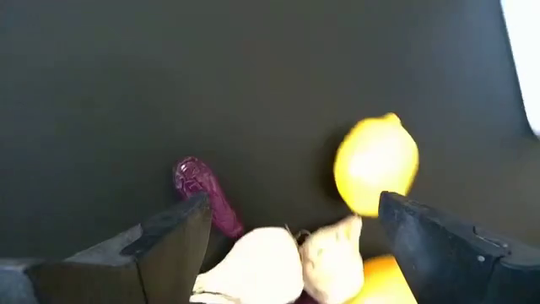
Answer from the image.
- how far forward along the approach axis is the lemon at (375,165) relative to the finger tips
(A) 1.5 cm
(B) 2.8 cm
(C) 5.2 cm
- (C) 5.2 cm
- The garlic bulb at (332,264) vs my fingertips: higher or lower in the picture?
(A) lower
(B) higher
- (A) lower
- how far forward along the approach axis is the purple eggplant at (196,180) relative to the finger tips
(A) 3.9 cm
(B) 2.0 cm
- (A) 3.9 cm
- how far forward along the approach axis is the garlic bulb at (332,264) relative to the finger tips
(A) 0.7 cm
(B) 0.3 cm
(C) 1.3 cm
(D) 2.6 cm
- (D) 2.6 cm
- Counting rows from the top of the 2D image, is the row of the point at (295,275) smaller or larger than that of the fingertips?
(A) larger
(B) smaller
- (A) larger
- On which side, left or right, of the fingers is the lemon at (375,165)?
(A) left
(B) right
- (B) right
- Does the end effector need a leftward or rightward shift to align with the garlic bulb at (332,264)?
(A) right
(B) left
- (A) right
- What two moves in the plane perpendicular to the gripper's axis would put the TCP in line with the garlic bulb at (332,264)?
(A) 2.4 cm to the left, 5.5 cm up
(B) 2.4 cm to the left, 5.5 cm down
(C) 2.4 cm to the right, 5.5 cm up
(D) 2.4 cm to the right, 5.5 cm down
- (D) 2.4 cm to the right, 5.5 cm down
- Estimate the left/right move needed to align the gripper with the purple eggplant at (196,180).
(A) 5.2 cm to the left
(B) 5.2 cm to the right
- (A) 5.2 cm to the left
